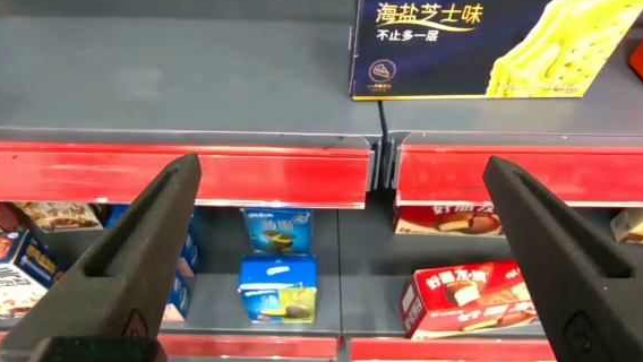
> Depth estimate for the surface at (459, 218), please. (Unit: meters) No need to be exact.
Close to 0.65 m.
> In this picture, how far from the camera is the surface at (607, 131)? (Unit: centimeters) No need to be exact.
24 cm from the camera.
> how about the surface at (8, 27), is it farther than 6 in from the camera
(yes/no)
Yes
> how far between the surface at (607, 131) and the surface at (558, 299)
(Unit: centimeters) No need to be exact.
They're about 21 cm apart.
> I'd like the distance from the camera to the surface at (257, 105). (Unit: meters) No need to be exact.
Roughly 0.26 m.
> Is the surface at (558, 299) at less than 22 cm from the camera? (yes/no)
Yes
